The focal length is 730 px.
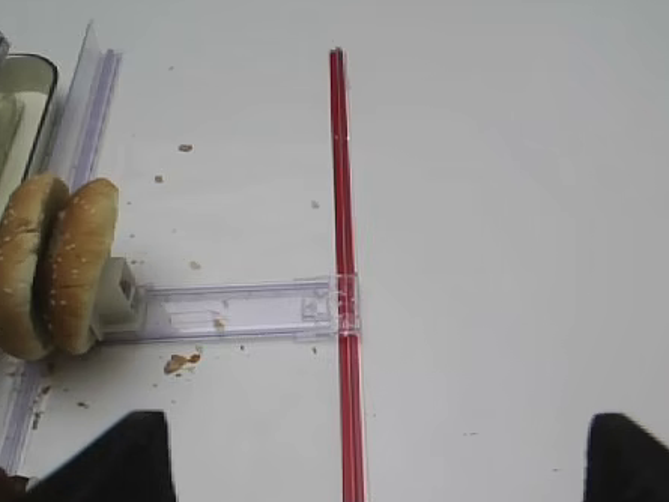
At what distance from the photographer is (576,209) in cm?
45.1

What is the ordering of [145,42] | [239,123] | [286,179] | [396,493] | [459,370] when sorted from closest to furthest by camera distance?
[396,493] < [459,370] < [286,179] < [239,123] < [145,42]

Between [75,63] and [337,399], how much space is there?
0.337 m

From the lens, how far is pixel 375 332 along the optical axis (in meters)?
0.401

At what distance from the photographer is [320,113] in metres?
0.516

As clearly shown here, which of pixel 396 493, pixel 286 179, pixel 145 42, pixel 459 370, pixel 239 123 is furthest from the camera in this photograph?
pixel 145 42

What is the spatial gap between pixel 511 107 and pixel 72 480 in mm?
465

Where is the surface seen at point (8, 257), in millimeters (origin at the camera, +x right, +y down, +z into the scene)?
(-141, 3, 330)

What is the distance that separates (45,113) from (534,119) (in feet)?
1.070

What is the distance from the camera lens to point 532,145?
488mm

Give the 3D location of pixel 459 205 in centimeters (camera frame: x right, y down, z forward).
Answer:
(7.8, -2.9, 45.8)

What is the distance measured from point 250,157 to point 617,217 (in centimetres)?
23.8

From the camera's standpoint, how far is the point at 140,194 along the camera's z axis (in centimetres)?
47.2

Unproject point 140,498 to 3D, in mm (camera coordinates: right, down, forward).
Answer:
(-27, 35, 106)

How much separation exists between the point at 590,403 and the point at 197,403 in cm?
20.2

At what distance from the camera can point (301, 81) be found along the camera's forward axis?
53.7 centimetres

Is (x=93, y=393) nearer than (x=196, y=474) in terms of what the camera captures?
No

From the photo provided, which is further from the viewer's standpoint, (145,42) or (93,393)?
(145,42)

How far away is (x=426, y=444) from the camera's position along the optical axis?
361mm

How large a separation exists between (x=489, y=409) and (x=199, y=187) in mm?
230

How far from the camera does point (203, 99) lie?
20.75 inches

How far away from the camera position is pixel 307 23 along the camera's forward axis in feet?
1.907
